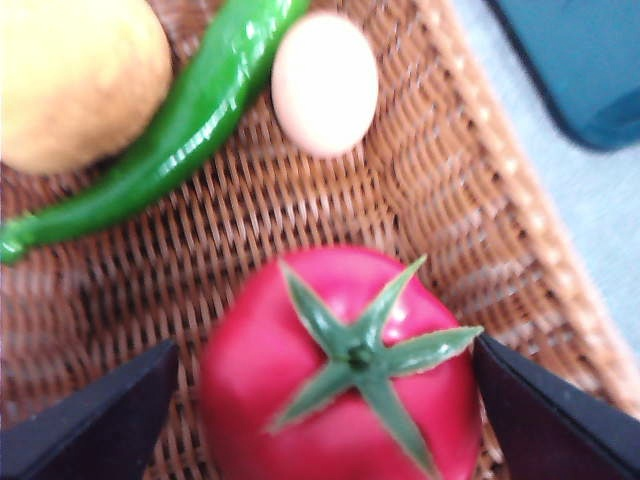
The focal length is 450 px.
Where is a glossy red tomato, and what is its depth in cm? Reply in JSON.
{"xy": [340, 370], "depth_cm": 10.9}
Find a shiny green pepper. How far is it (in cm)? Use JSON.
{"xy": [170, 129], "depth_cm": 18.1}
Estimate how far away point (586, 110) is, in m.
0.23
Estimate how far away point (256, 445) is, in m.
0.11
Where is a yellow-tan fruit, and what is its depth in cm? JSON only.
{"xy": [74, 80], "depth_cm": 14.2}
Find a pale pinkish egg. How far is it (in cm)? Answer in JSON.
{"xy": [326, 82], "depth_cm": 17.6}
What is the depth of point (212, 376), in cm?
12.3
